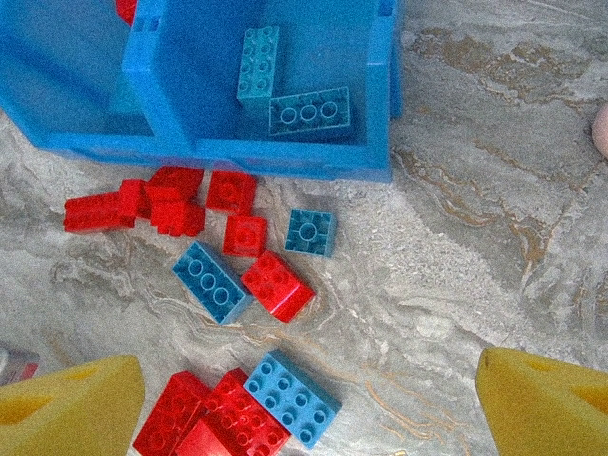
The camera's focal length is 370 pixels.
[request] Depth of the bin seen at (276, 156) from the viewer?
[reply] Estimated at 9.8 in.
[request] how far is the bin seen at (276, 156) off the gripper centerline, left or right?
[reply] That's 0.8 in left.
